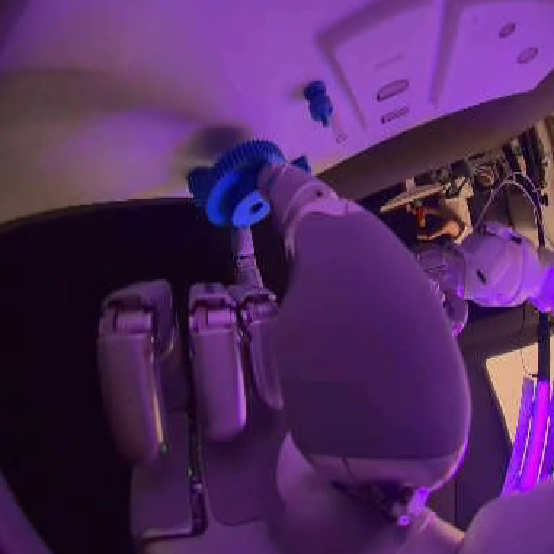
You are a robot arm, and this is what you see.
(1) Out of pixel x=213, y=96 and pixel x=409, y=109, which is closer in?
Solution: pixel x=213, y=96
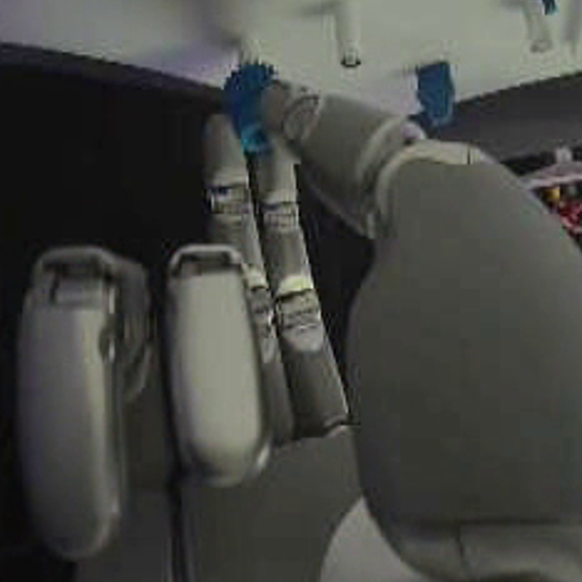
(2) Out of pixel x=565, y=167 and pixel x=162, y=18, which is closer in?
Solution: pixel x=162, y=18
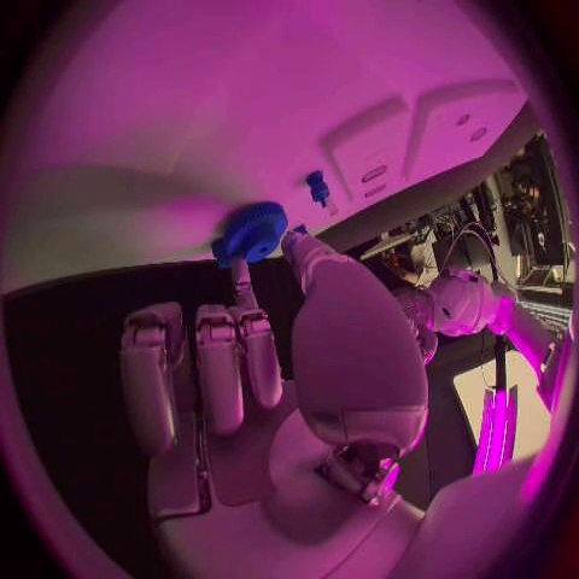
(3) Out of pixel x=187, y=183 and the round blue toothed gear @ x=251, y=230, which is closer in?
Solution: pixel x=187, y=183
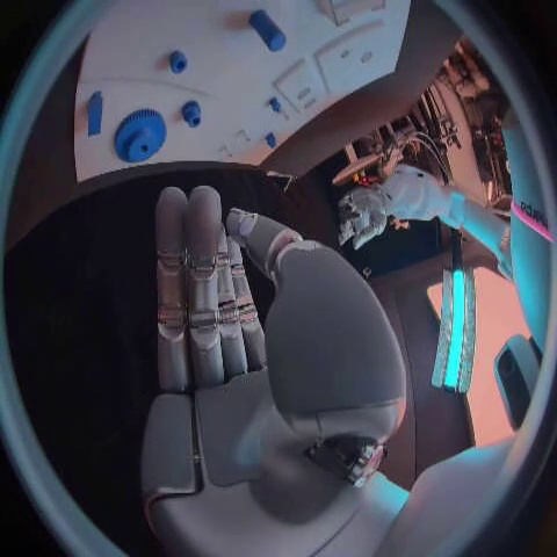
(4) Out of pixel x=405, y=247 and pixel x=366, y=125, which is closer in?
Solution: pixel x=366, y=125
